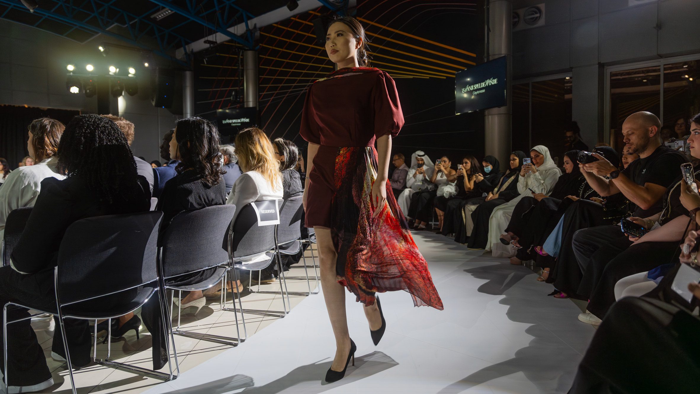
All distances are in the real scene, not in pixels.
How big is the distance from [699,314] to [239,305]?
8.01ft

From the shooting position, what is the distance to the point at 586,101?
237 inches

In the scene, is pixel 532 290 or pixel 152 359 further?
pixel 532 290

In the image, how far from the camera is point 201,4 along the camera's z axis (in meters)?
9.09

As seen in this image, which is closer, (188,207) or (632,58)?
(188,207)

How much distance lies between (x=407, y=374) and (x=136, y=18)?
38.4 ft

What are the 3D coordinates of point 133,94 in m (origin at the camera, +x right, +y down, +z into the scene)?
(-5.53, -2.61, 10.77)

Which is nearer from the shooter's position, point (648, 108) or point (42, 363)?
point (42, 363)

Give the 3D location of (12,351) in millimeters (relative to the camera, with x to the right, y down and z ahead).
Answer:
(-1328, 609, 1663)

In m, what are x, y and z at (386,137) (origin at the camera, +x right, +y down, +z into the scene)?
(0.14, -0.23, 1.64)

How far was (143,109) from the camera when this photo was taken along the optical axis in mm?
12062

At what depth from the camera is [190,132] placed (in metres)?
2.28

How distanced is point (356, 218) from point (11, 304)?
1.36 meters

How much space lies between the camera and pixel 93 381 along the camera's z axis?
1759 millimetres

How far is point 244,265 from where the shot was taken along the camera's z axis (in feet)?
7.61

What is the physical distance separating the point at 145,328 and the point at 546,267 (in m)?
2.78

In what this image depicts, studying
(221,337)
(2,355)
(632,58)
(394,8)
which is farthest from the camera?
(394,8)

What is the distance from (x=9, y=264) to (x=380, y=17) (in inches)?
297

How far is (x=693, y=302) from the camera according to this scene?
1.72ft

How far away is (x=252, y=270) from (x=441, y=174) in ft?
12.2

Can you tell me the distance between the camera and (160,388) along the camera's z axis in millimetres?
1670

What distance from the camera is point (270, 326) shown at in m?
2.36

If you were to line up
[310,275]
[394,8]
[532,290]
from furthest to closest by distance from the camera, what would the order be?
1. [394,8]
2. [310,275]
3. [532,290]
